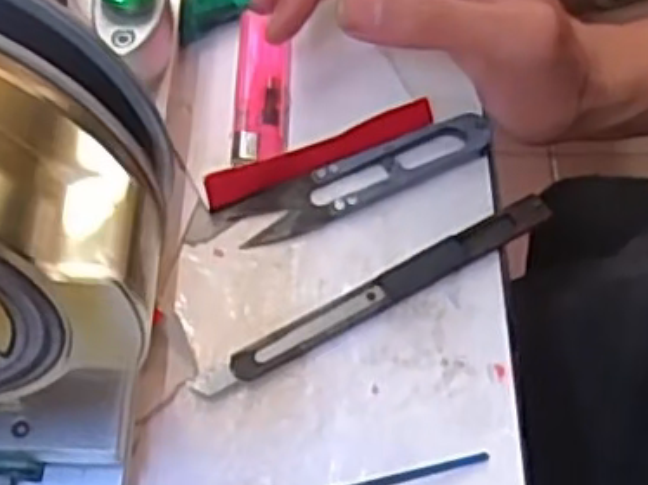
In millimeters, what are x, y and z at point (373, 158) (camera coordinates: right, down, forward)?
(18, -32, 377)

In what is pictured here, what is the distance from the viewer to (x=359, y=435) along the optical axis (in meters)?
0.32

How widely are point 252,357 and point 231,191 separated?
6.7 centimetres

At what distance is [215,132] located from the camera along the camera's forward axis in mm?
382

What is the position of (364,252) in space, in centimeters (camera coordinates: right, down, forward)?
(1.4, 0.4, 36.0)

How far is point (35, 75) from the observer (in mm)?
160

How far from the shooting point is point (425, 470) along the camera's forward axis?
0.32 metres

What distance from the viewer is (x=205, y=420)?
1.069ft

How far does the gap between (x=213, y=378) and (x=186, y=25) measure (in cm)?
16.0

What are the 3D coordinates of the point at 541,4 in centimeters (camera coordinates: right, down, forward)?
(7.1, -7.8, 32.9)

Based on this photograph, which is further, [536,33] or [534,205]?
[534,205]

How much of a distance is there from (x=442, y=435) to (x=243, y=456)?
0.216 feet

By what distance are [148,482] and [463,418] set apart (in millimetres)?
106

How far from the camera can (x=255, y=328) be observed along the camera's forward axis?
344 millimetres

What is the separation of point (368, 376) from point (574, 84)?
121 mm

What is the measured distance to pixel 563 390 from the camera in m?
0.46

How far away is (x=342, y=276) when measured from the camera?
354 millimetres

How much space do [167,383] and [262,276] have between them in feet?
0.18

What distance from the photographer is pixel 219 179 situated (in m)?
0.36
